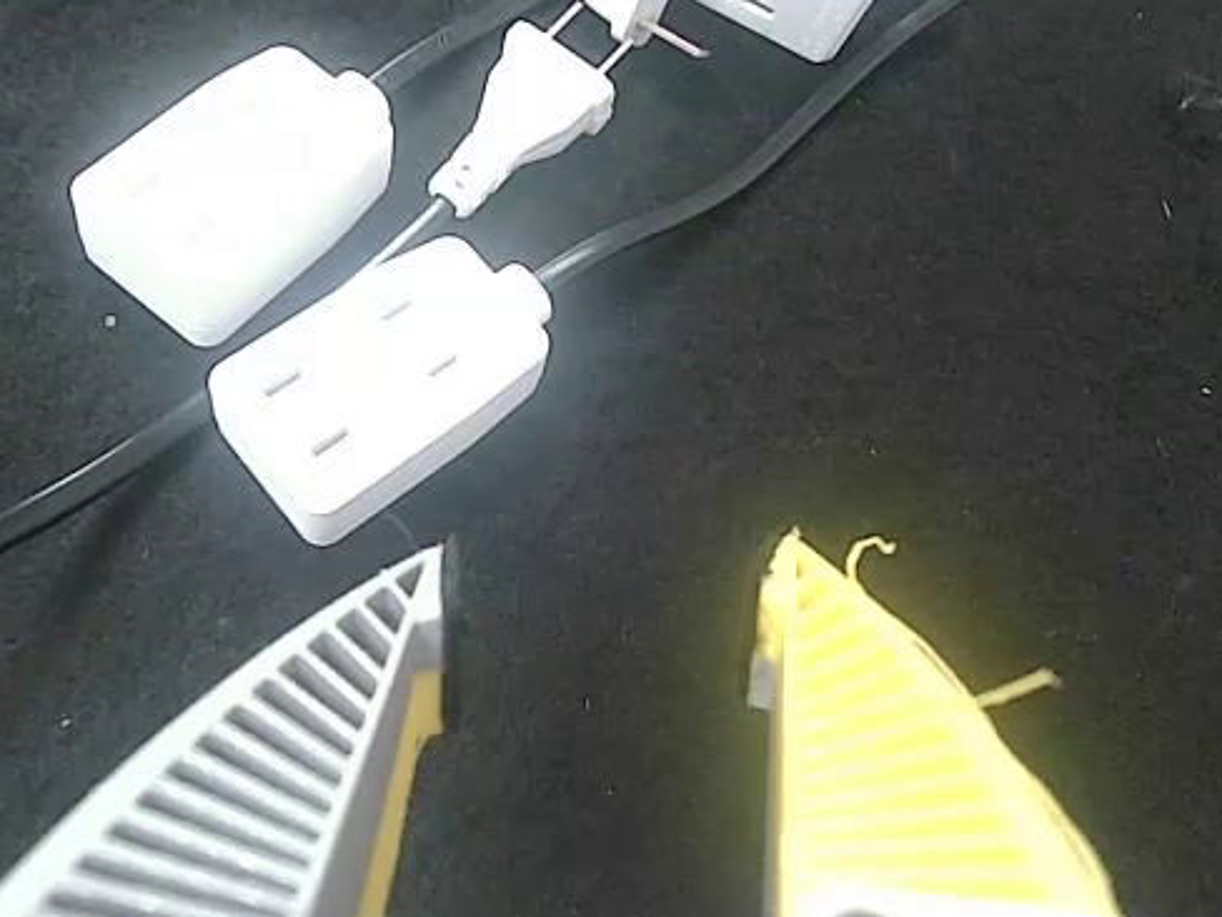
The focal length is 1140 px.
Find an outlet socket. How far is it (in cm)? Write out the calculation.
Position in the image: (379, 389)
Opposite edges: (248, 472), (538, 278)
Apparent size = √((538 − 248)² + (472 − 278)²) = 349 px
Real size ≈ 5.7 cm
Distance from the camera = focal length × real size ÷ apparent size = 1140 × 5.7 ÷ 349 = 18.6 cm
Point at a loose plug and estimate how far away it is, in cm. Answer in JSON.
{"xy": [524, 96], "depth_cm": 21.1}
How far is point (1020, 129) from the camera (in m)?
0.251
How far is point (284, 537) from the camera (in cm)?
18.1
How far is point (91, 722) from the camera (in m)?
0.165
